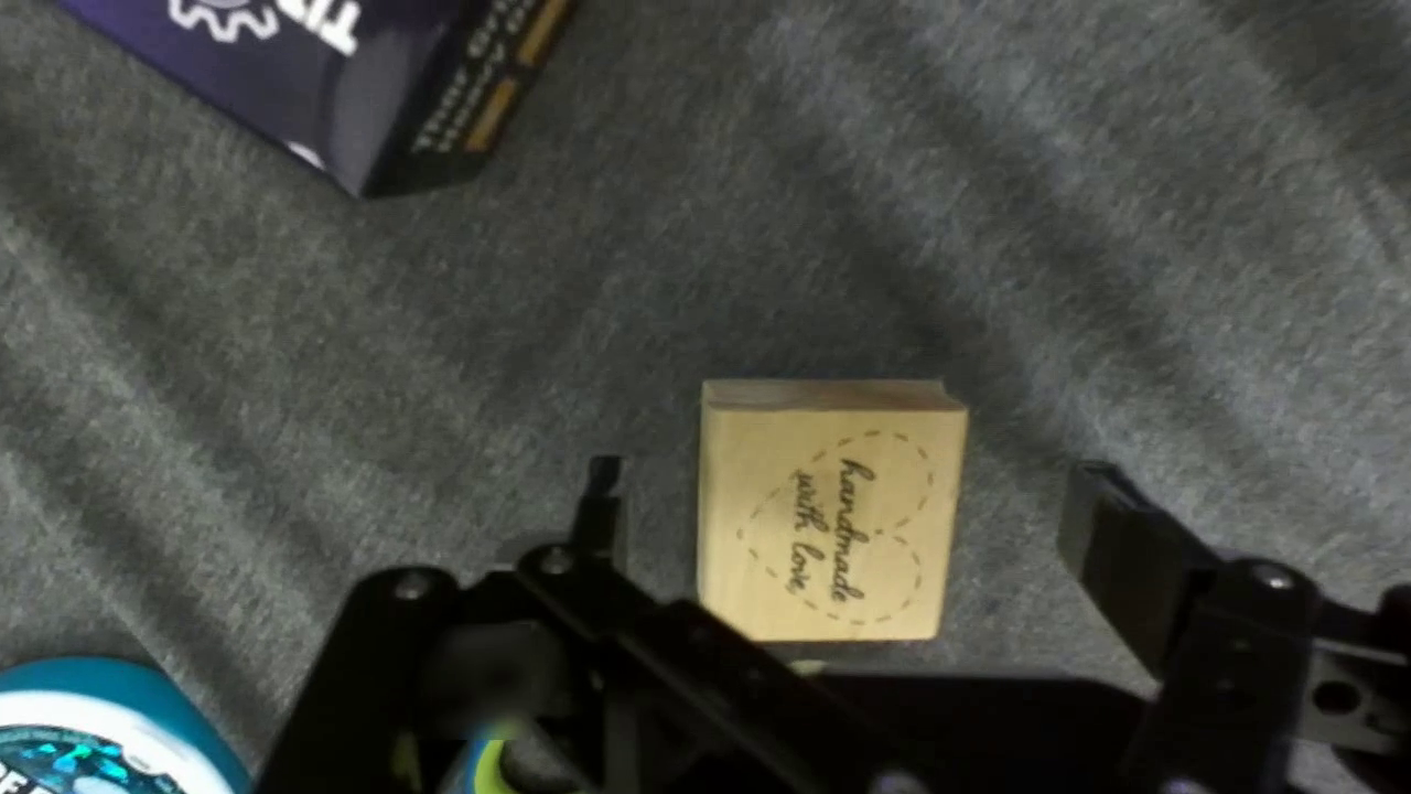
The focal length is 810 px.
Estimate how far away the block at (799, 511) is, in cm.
15.2
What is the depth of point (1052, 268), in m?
0.164
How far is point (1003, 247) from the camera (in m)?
0.162
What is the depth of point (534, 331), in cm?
16.4
